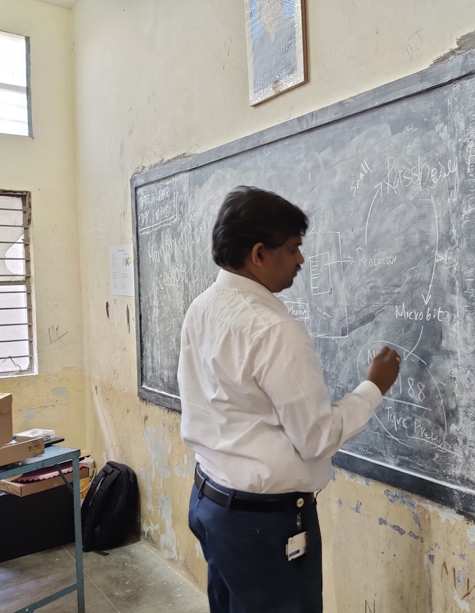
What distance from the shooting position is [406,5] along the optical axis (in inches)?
58.1

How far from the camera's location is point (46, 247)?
12.3 feet

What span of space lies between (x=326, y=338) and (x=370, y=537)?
641mm

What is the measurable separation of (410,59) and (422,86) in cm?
11

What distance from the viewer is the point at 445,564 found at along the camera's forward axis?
1.45 metres

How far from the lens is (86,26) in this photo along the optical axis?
357 centimetres

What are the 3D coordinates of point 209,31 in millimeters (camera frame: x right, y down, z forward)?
(-125, -1221, 2342)

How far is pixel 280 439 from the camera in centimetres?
123

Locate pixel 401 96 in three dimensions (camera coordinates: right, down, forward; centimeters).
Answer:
(46, -59, 149)

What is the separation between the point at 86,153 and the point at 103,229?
62cm

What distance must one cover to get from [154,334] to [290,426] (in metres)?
1.79

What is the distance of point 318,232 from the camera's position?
1.79m

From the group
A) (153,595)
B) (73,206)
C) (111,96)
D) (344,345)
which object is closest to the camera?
(344,345)

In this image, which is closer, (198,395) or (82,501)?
(198,395)

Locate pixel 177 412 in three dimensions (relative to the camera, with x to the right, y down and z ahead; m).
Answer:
(-0.30, 0.53, 2.66)

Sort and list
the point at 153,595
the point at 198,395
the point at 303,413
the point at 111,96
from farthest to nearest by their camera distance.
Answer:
1. the point at 111,96
2. the point at 153,595
3. the point at 198,395
4. the point at 303,413

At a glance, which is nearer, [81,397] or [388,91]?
[388,91]

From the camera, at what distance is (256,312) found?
1.22 meters

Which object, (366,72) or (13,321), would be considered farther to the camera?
(13,321)

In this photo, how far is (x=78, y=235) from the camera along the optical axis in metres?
3.86

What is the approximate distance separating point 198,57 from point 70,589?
250 cm

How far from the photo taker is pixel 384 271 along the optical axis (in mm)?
1571

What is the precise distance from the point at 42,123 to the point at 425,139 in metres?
3.10
